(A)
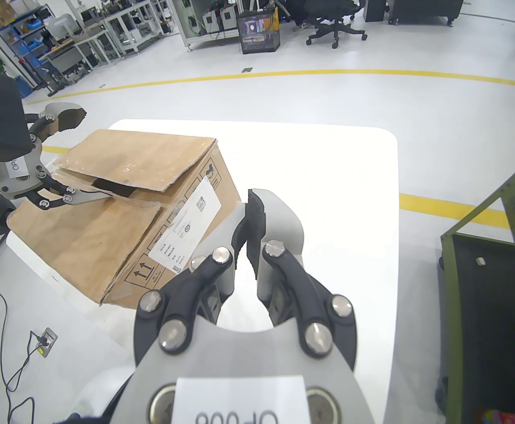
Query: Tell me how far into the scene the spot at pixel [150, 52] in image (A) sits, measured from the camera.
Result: 141.2 in
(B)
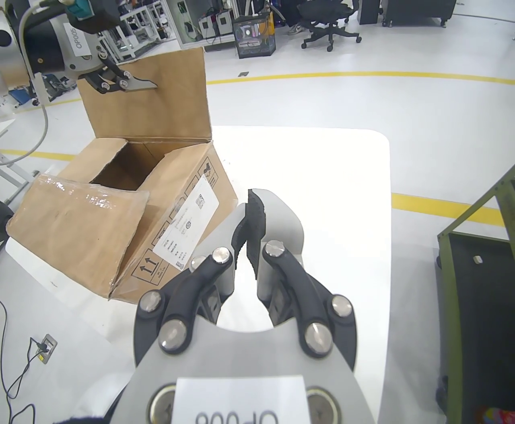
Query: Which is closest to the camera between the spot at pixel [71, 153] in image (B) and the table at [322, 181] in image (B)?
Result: the table at [322, 181] in image (B)
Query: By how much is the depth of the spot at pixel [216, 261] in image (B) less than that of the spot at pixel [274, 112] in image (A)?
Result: 62.0 in
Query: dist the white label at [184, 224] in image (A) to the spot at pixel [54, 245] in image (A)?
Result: 6.6 in
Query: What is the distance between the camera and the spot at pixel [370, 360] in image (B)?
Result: 9.0 in
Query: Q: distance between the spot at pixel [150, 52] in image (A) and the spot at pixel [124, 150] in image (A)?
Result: 184.0 in
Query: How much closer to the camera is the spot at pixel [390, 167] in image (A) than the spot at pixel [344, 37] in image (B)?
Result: 78.7 in
